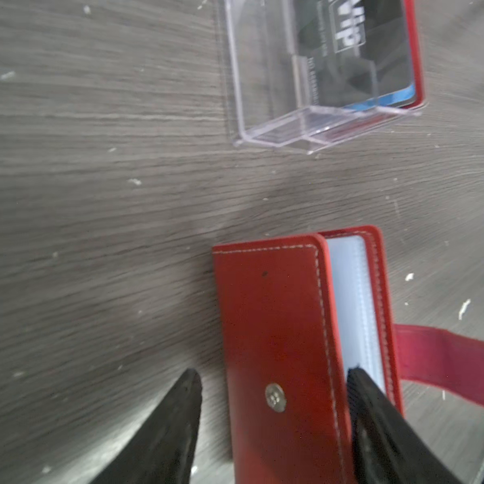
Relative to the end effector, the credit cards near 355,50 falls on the right.
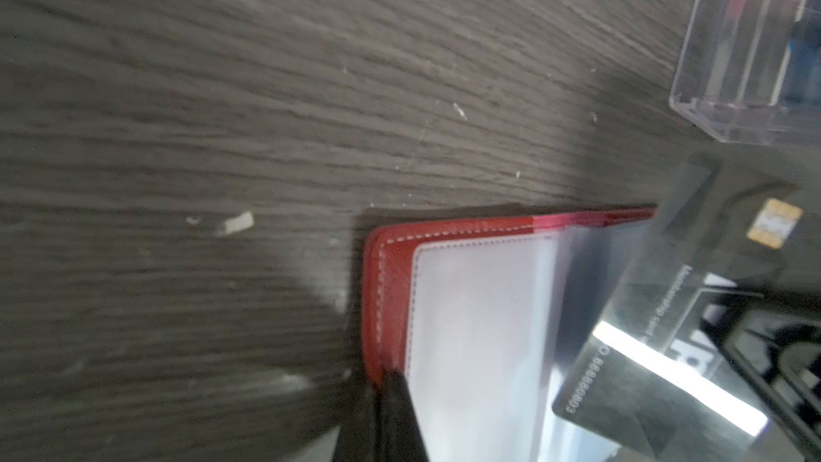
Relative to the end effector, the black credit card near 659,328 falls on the right.
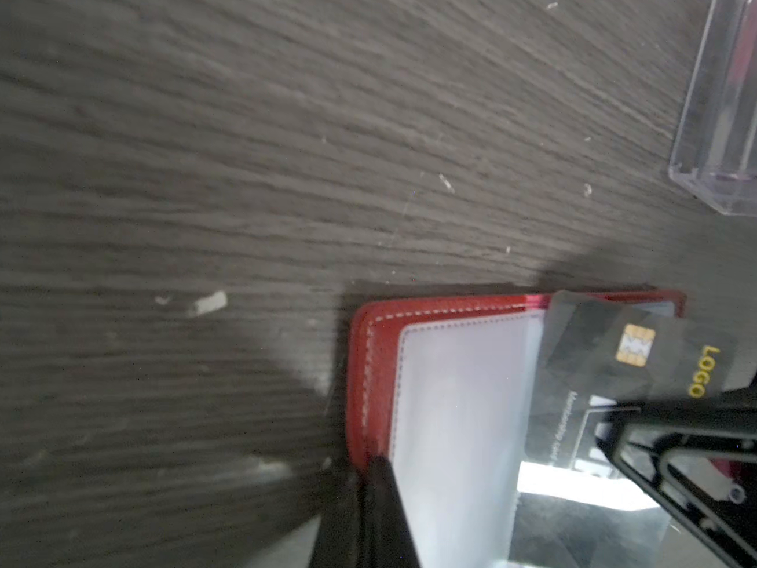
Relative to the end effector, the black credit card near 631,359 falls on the right.
